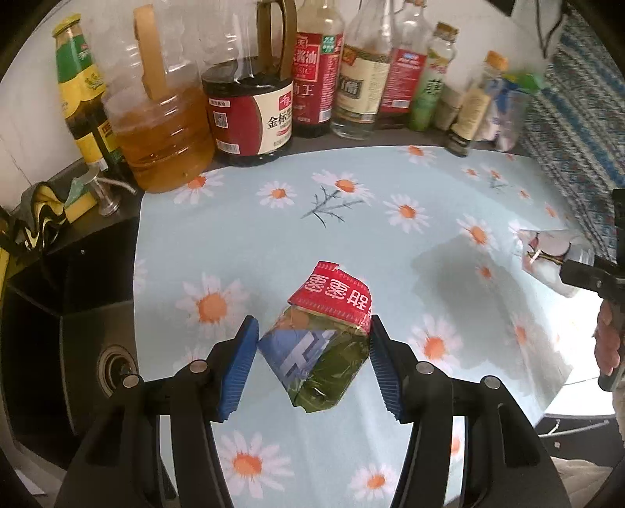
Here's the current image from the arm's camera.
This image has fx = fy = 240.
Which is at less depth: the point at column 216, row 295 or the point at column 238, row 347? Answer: Should be the point at column 238, row 347.
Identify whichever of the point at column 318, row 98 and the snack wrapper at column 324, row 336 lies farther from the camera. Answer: The farther one is the point at column 318, row 98.
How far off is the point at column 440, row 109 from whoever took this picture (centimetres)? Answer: About 31 cm from the camera.
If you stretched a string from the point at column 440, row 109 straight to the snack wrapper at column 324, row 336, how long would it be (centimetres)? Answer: About 41 cm.
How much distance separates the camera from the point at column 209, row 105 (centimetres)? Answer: Around 20 cm.
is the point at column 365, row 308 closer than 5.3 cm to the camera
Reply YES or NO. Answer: NO
